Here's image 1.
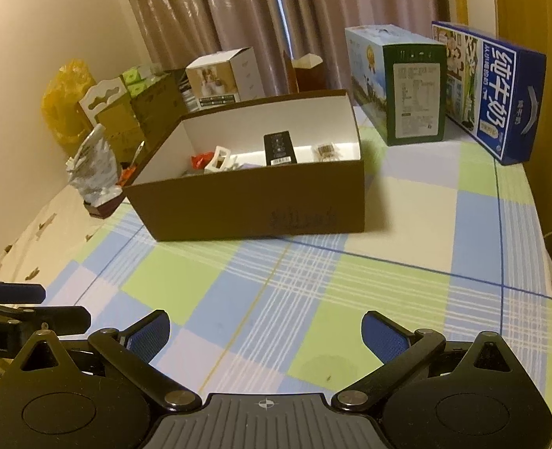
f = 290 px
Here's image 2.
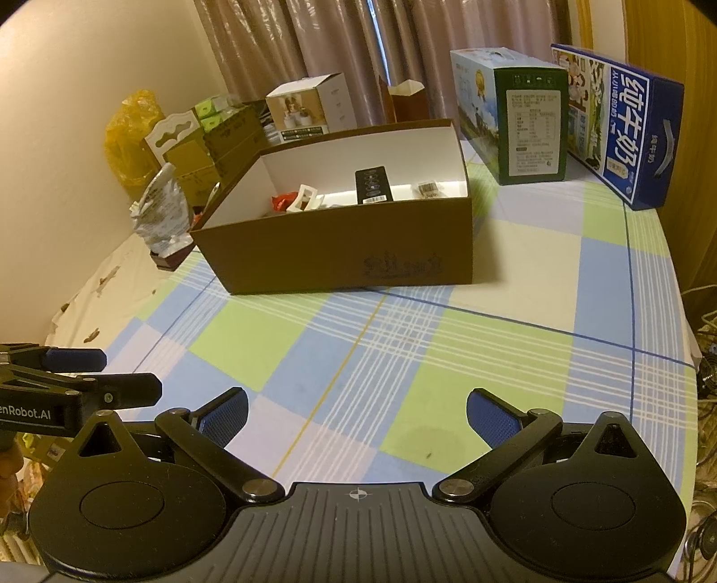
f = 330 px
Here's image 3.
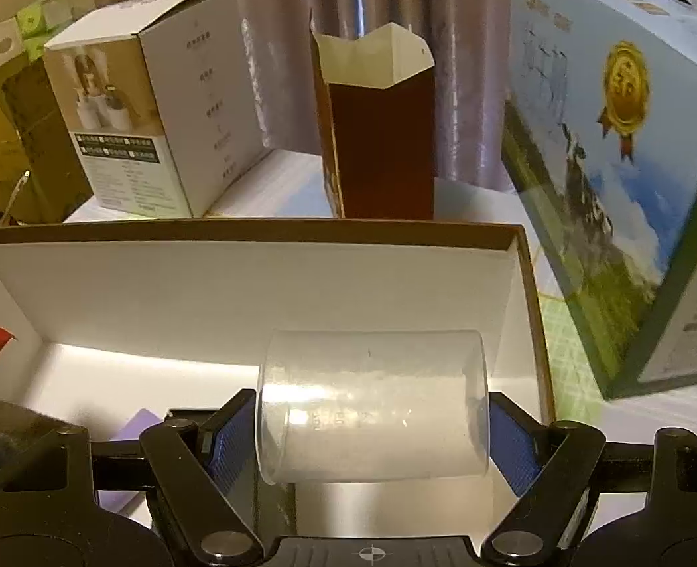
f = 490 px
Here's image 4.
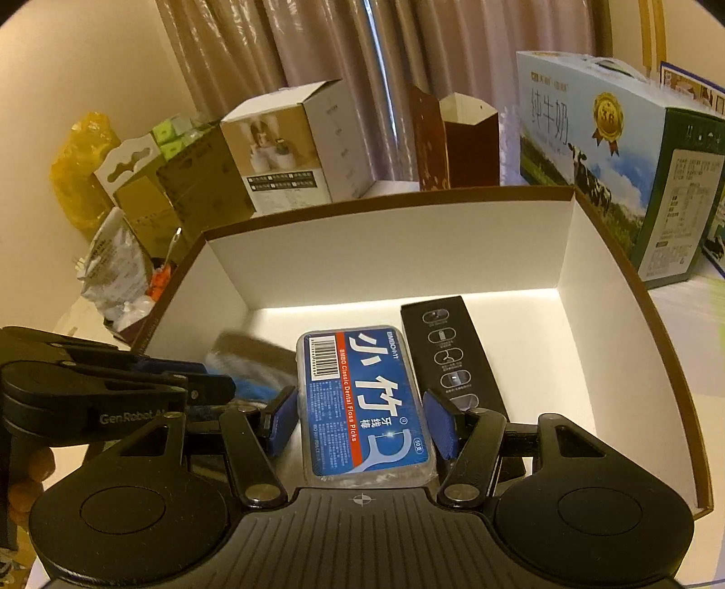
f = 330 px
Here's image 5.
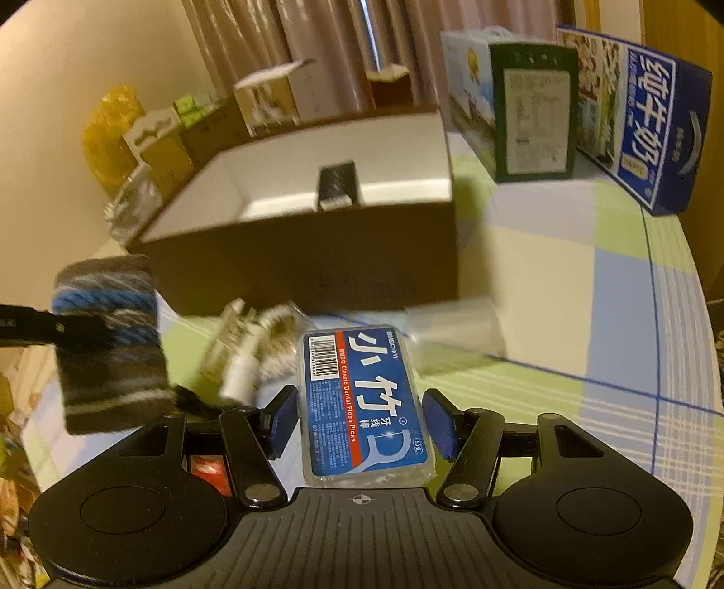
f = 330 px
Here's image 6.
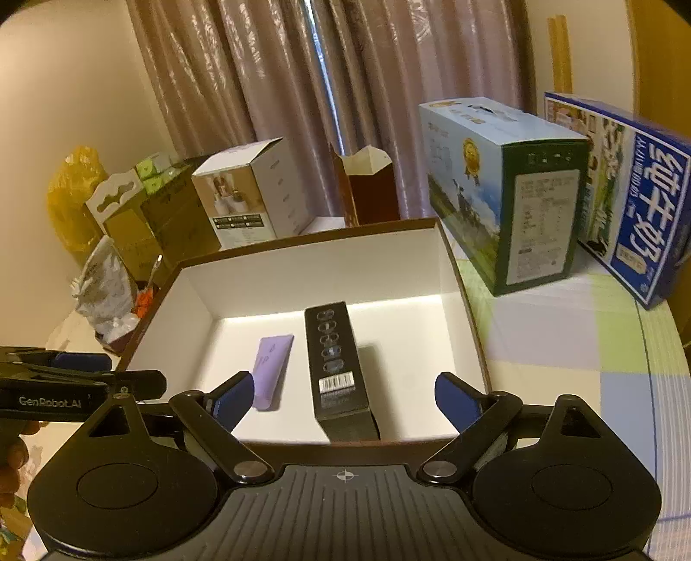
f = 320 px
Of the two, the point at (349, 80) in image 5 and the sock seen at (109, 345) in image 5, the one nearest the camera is the sock seen at (109, 345) in image 5.
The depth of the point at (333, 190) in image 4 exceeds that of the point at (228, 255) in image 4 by 106 mm.
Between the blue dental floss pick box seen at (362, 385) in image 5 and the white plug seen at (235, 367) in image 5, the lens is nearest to the blue dental floss pick box.
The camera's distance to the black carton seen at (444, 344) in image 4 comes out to 202 mm.
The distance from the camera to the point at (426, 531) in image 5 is 47 mm.
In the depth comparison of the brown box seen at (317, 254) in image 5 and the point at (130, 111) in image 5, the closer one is the brown box seen at (317, 254) in image 5.
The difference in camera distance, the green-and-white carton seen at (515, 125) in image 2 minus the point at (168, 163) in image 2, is -629 mm.
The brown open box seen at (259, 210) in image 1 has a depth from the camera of 393 mm.
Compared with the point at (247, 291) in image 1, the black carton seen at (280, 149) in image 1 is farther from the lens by 72 mm.
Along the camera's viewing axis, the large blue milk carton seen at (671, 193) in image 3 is 178 mm out.
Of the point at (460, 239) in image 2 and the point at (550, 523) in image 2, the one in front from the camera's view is the point at (550, 523) in image 2.
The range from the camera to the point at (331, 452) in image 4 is 116 mm.
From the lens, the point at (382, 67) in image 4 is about 1005 mm away.
